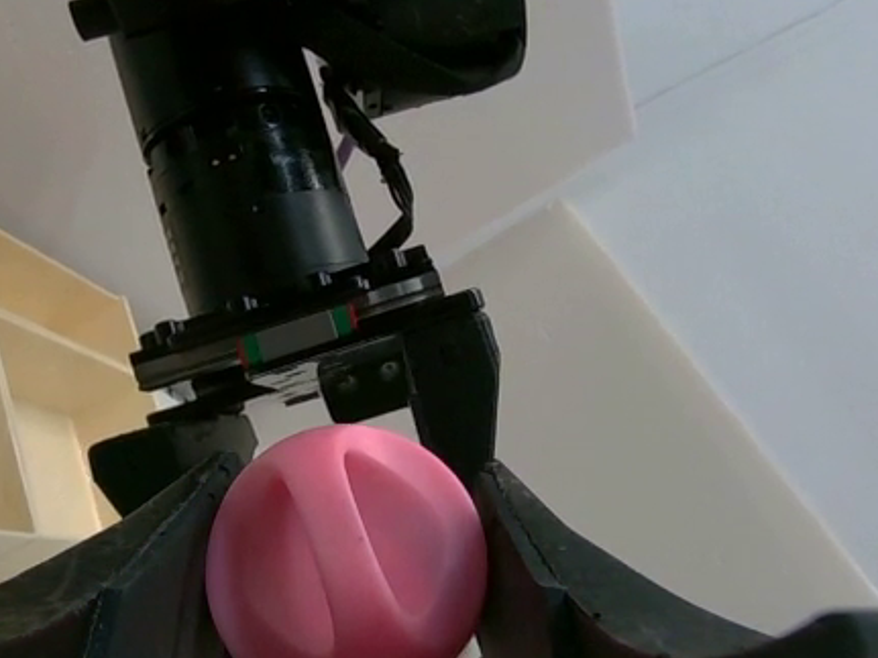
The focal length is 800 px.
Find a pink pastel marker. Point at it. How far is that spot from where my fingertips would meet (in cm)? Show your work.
Where the fingertips would meet: pixel (352, 474), depth ≈ 14.9 cm
Pink pastel marker: pixel (347, 549), depth ≈ 10.8 cm
Forward = object depth − fingertip depth = 10.8 − 14.9 = -4.1 cm
Right of the fingertips ≈ 0.1 cm
Down from the fingertips ≈ 0.5 cm
Total distance = √(forward² + right² + down²) = √((-4.1)² + 0.1² + 0.5²) = 4.1 cm
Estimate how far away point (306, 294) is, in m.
0.206
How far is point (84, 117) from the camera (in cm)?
59.7
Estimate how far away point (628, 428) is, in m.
0.741
